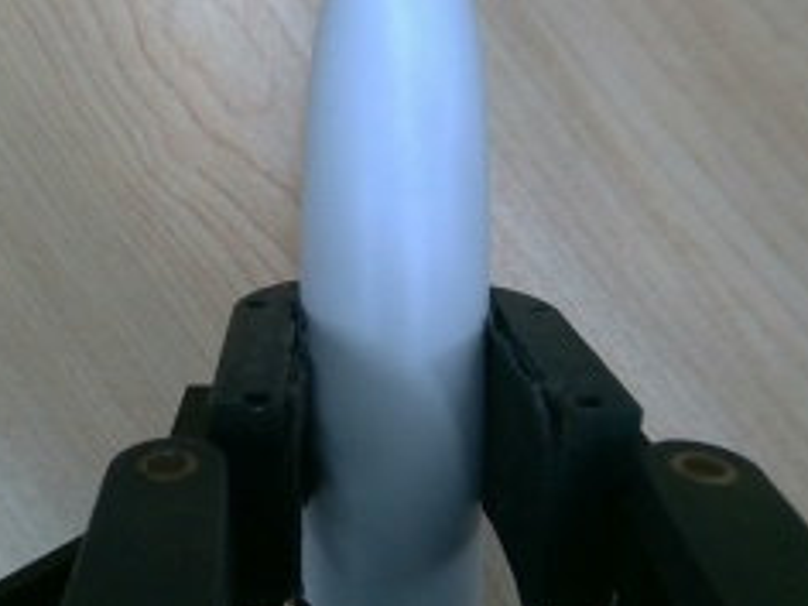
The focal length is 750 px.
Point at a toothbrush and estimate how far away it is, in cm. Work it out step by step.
Location: (392, 234)
Edges: (302, 297), (483, 298)
Span in the image = sqrt((483 - 302)**2 + (298 - 297)**2) = 181 px
Actual span ~ 2.2 cm
Depth = focal length * actual span / span in the image = 750 * 2.2 / 181 = 9.1 cm
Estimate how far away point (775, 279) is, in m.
0.127
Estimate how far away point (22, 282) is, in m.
0.127
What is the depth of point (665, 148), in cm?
12.7
